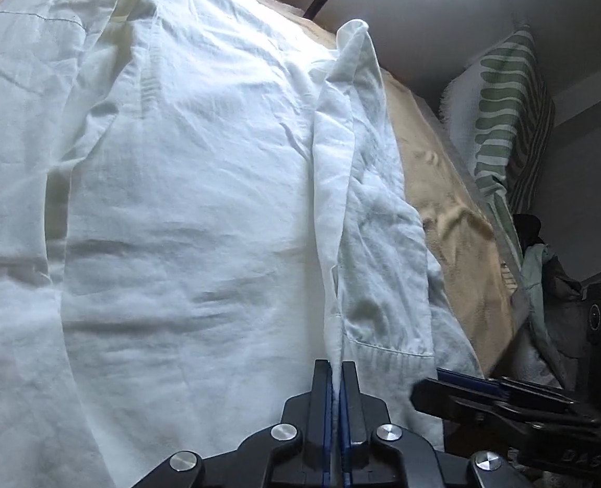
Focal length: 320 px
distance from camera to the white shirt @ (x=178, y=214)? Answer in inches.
4.9 in
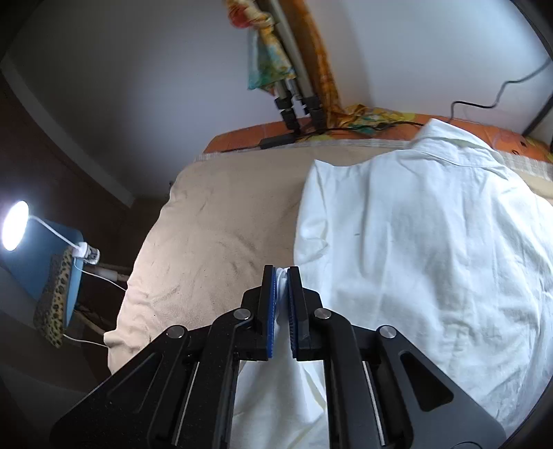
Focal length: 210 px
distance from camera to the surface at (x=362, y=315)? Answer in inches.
6.6 in
